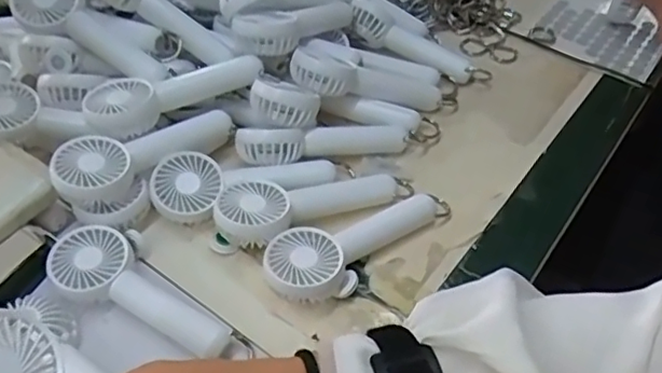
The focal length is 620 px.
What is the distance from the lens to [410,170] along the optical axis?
0.538 metres

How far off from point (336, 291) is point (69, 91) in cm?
28.0

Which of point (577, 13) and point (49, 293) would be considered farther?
point (577, 13)

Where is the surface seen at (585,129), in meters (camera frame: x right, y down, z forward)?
(0.237, -0.053, 0.576)

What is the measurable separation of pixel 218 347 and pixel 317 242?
0.102 metres

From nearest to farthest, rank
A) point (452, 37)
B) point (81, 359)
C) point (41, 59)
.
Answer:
point (81, 359) → point (41, 59) → point (452, 37)

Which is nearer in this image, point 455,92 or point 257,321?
point 257,321

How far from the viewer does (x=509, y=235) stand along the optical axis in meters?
0.505

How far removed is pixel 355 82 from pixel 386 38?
0.107 meters

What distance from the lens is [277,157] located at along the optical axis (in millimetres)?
516

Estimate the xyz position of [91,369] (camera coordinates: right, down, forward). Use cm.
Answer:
(-15.7, 12.0, 40.6)

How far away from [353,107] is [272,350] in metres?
0.242

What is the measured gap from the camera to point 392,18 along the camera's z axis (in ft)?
2.083

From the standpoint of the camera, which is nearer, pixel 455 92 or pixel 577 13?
pixel 455 92

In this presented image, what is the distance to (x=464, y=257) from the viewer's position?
1.578 feet

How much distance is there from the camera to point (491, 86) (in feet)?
2.050

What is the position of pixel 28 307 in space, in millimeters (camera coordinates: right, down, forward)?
(-204, 82, 419)

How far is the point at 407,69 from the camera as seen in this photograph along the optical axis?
1.969ft

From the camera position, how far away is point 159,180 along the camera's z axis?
487mm

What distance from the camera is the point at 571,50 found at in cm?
66.6

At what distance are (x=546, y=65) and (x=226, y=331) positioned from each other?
0.435m

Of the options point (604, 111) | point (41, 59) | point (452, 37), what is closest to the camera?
point (41, 59)

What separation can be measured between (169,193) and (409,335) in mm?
235
